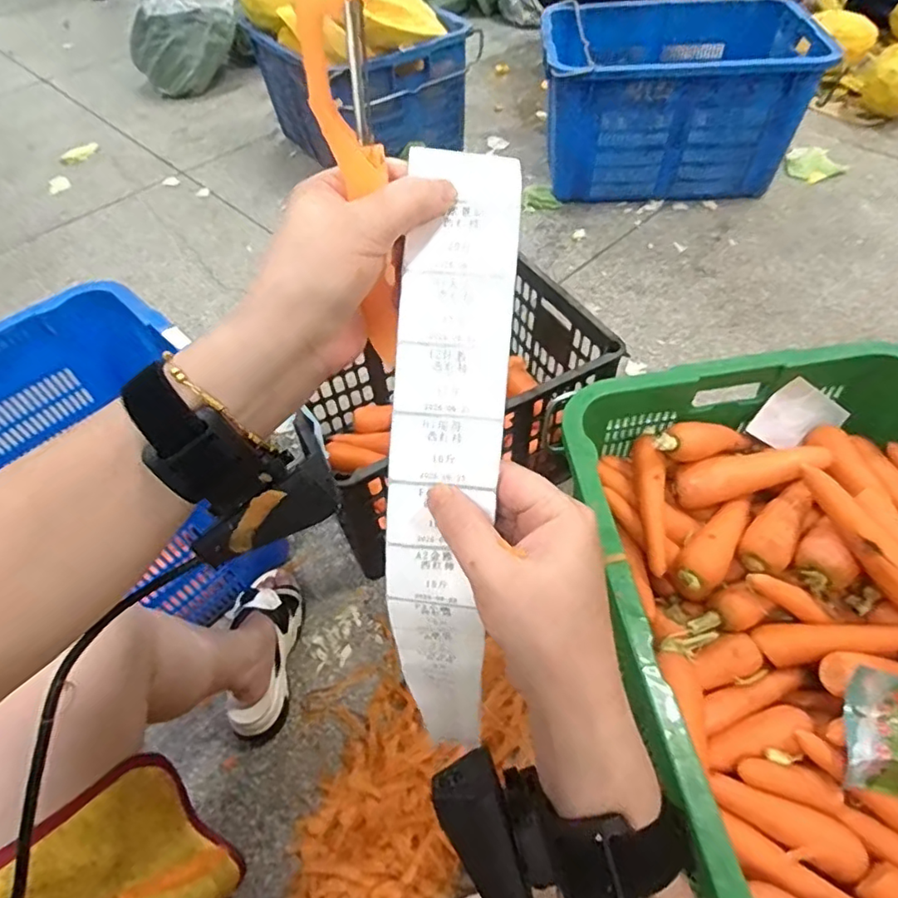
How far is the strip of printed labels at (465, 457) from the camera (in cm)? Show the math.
Endpoints: (465, 151), (429, 734)
Actual span ≈ 29.9 cm
Span in the image = √((465 - 429)² + (734 - 151)²) = 584 px
Focal length ≈ 570 px
Depth = focal length · actual span / span in the image = 570 · 29.9 / 584 = 29.2 cm
